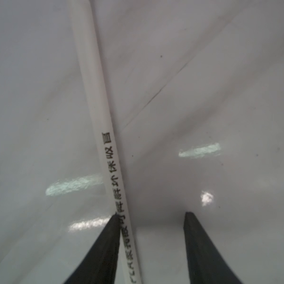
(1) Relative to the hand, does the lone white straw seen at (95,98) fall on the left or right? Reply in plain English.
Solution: To grasp the lone white straw seen at (95,98), the jaws have to slide left.
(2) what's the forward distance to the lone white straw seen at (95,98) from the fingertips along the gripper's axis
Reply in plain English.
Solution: In the pointing direction, the distance still to close between the jaws and the lone white straw seen at (95,98) is 0.9 inches.
